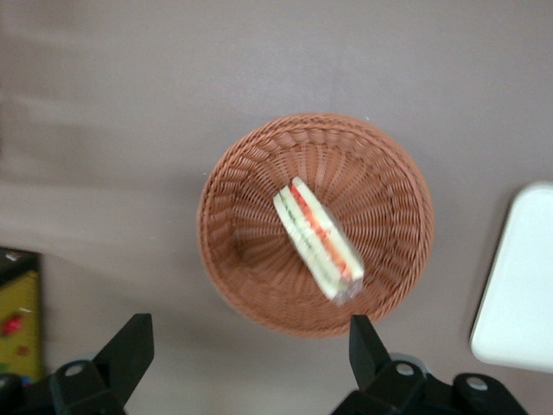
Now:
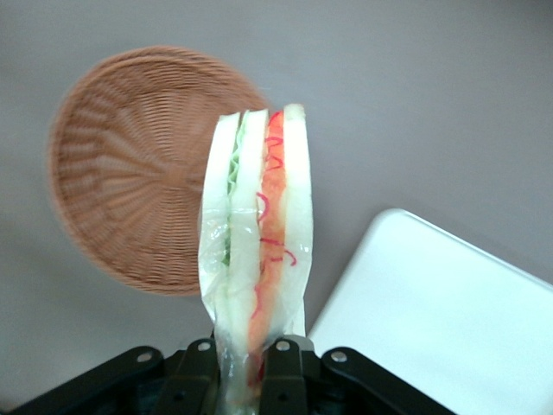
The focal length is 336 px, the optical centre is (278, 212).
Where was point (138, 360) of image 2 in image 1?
on the gripper
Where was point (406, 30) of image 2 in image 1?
[492, 12]
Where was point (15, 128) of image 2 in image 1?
[153, 231]
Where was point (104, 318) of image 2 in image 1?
[276, 368]
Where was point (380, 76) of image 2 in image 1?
[476, 66]
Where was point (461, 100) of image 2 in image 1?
out of view
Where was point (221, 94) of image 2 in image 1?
[334, 140]
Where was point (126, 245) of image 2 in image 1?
[282, 301]
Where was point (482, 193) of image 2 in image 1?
out of view
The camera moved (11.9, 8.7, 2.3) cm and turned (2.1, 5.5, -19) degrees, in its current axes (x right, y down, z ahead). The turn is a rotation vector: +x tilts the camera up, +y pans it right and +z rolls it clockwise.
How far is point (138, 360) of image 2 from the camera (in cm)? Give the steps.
Match in image 1: it moves with the camera, so can't triangulate
Depth ≈ 10.6 cm
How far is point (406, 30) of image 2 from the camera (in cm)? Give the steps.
Match in image 1: (492, 12)
Lens distortion: small
Corrected for the turn = (492, 12) rotated by (-2.1, -5.5, 19) degrees = (493, 108)
Disparity in x = 493 - 406 = 87 px
Pixels from centre = 493 - 278 = 215 px
Depth = (focal length × move right - pixels from centre × move ahead) / disparity = (336 × 11.9 - 215 × 2.3) / 87 = (3998.4 - 494.5) / 87 = 3503.9 / 87 = 40.3 cm
